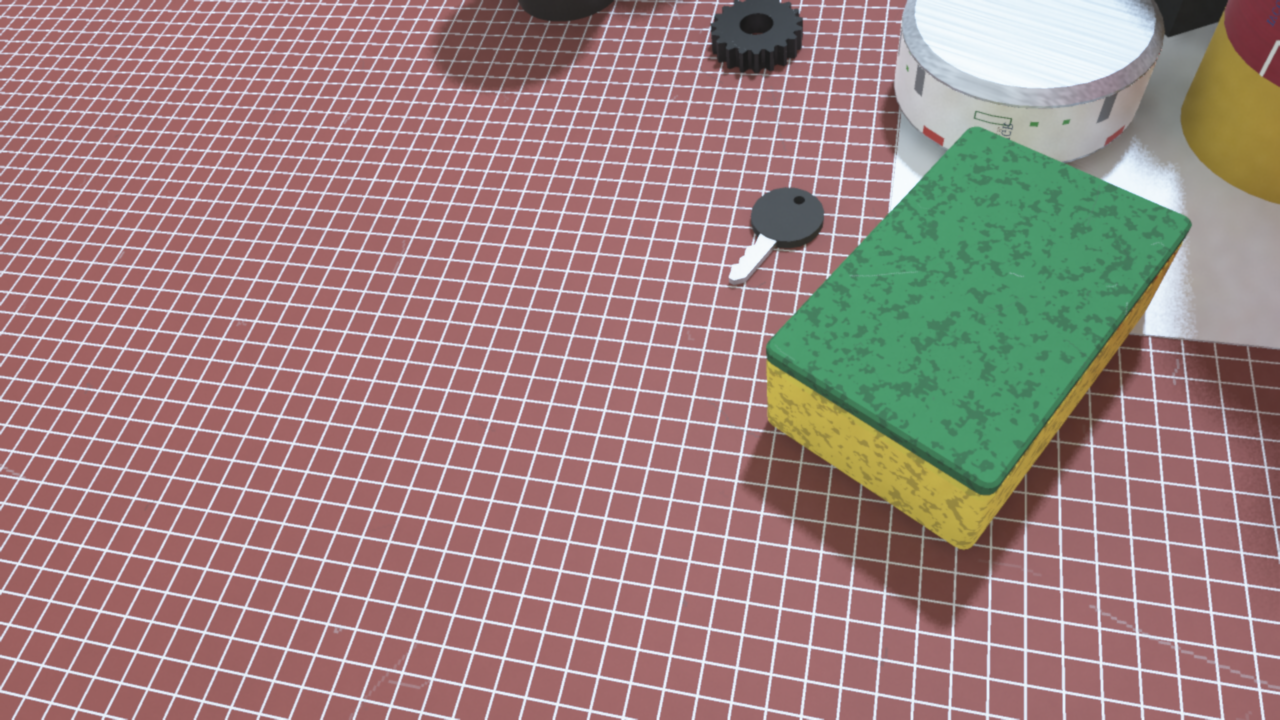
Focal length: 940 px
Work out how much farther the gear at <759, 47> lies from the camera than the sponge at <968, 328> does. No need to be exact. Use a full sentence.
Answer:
The depth gap between the sponge at <968, 328> and the farther gear at <759, 47> is 12 cm.
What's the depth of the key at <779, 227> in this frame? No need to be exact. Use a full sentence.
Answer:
The camera sees the key at <779, 227> at a depth of 32 cm.
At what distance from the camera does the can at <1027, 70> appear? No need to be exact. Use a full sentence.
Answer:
The can at <1027, 70> has a depth from the camera of 30 cm.
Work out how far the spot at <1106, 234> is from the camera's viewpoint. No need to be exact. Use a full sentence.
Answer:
Looking through the camera, the spot at <1106, 234> is about 26 cm away.
